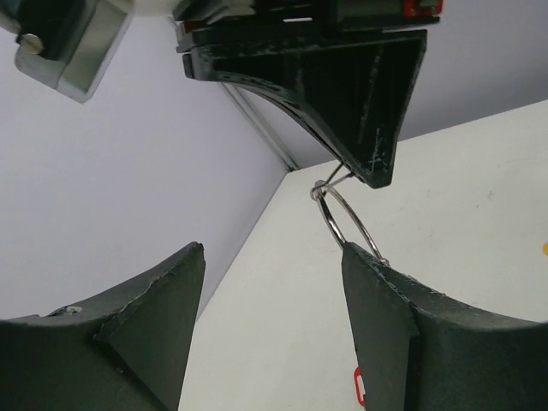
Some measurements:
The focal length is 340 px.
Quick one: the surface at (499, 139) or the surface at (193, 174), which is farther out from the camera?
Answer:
The surface at (193, 174)
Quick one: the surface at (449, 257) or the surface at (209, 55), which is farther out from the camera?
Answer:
The surface at (449, 257)
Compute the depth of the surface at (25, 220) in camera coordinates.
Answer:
Approx. 56.5 centimetres
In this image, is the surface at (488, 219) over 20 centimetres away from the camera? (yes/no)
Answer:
Yes
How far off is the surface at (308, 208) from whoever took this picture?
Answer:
Approx. 75.7 centimetres
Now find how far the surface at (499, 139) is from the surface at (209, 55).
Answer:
Approx. 57.0 centimetres
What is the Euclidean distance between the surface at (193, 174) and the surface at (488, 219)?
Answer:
Approx. 59.7 centimetres
